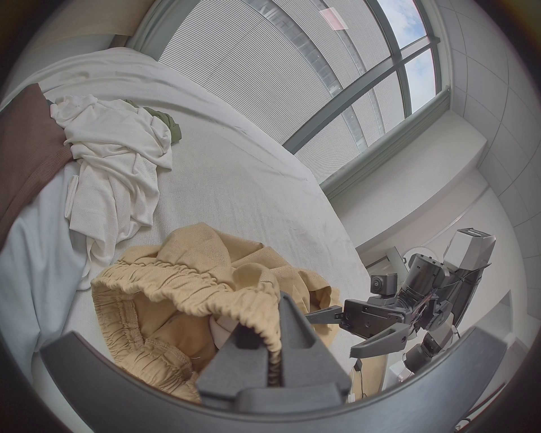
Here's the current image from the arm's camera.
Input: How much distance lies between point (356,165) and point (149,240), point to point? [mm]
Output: 1970mm
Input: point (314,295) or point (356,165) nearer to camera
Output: point (314,295)
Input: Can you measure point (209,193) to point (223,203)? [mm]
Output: 33mm
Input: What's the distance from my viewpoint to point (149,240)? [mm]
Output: 148mm
